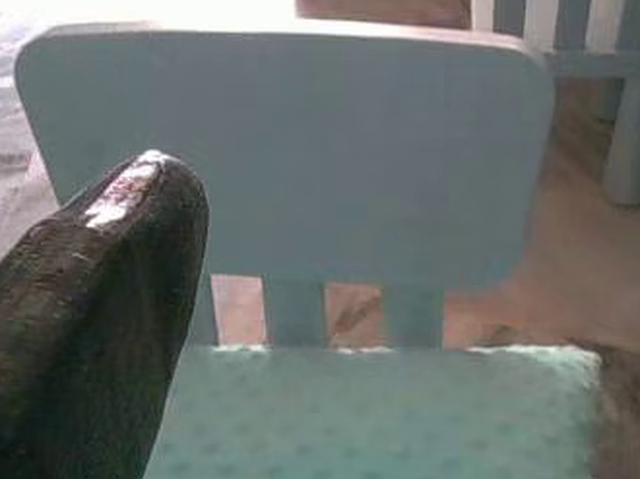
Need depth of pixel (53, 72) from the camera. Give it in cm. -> Approximately 56.0 cm
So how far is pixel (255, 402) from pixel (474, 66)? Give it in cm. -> Approximately 26.0 cm
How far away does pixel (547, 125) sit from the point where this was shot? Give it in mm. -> Approximately 502 mm
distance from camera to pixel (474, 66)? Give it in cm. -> Approximately 49.3 cm
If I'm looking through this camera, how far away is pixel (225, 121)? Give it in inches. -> Approximately 21.7 in
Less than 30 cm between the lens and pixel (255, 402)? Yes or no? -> No
